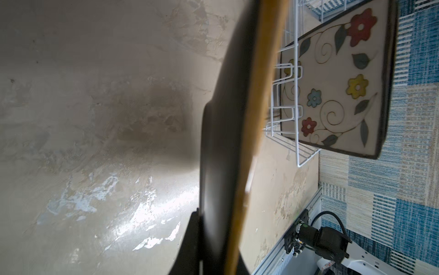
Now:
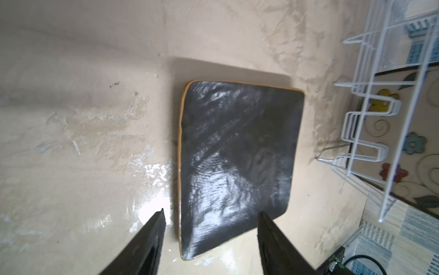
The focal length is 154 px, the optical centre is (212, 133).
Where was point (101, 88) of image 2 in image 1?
out of view
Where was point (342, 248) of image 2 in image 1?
[306, 210]
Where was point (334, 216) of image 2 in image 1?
[288, 181]
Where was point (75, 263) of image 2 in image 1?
out of view
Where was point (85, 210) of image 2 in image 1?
out of view
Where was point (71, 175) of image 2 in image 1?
out of view
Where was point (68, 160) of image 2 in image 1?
out of view
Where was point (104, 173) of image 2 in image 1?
out of view
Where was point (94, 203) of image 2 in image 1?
out of view
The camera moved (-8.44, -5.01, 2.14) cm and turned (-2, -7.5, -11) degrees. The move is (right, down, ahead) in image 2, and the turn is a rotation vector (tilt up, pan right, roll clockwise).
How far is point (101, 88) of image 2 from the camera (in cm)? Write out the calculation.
Match in image 1: out of view, so can't triangulate
Depth by eye ≈ 12.5 cm
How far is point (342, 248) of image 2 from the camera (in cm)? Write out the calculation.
Match in image 1: (306, 210)
Lens distortion: small, but non-square pixels can throw off triangulation
Depth by eye ≈ 59.4 cm
